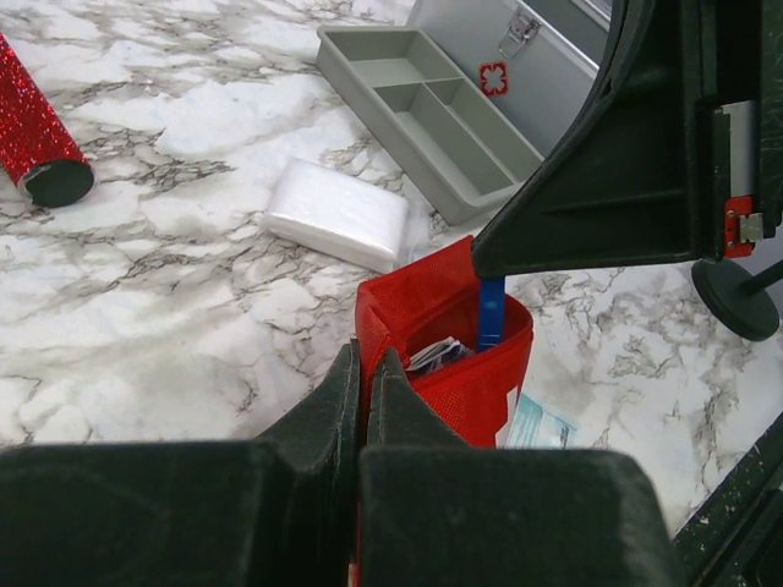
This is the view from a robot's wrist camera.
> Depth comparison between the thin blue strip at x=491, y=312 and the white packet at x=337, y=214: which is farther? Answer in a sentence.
Depth comparison of the thin blue strip at x=491, y=312 and the white packet at x=337, y=214: the farther is the white packet.
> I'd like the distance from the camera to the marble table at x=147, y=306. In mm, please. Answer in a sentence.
The z-distance from the camera to the marble table at x=147, y=306 is 273 millimeters.
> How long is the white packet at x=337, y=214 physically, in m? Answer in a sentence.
The length of the white packet at x=337, y=214 is about 0.118 meters.
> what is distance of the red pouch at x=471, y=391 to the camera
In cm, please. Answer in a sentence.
The red pouch at x=471, y=391 is at a depth of 18.2 centimeters.
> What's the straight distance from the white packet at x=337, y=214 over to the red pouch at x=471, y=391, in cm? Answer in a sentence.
The actual distance between the white packet at x=337, y=214 and the red pouch at x=471, y=391 is close to 19.5 centimeters.
